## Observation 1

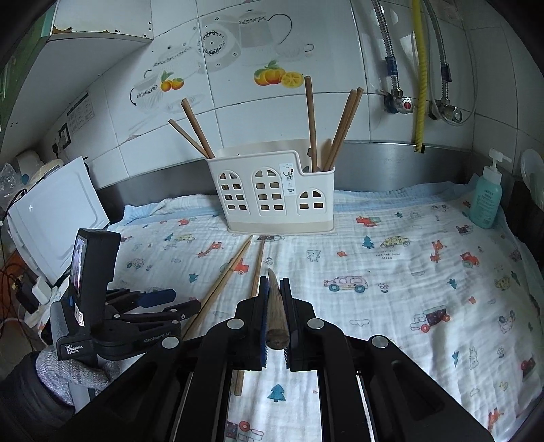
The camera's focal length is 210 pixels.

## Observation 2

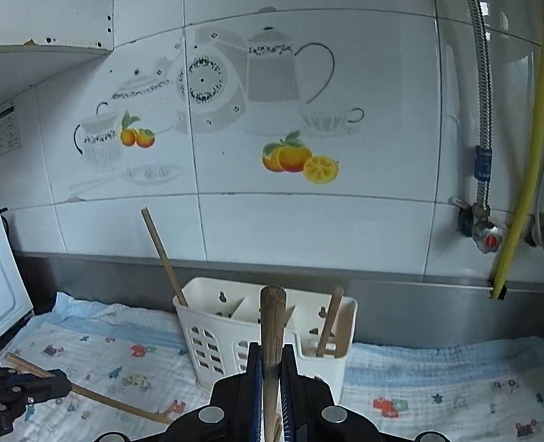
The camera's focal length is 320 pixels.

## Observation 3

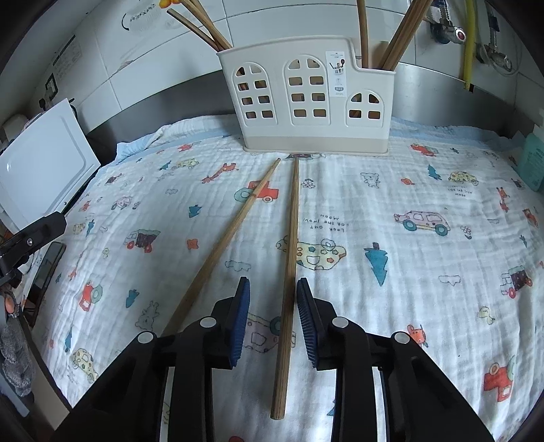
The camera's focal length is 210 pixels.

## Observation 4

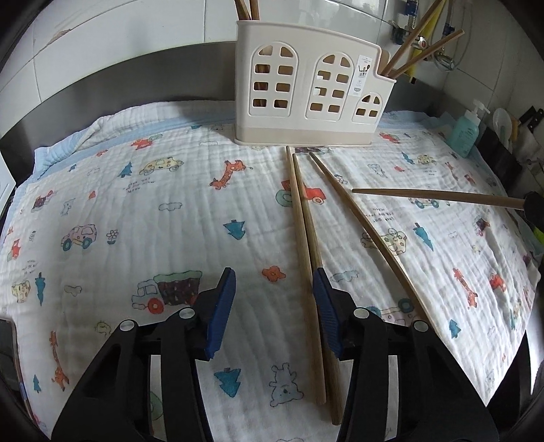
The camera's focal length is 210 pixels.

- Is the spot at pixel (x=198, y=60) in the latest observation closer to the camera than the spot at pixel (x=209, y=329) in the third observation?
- No
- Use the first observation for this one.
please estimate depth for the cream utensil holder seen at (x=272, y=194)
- 31.2 cm
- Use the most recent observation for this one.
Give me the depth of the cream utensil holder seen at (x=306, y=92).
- 18.6 cm
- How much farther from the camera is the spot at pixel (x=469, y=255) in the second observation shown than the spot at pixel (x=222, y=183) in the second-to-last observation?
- 17.1 cm
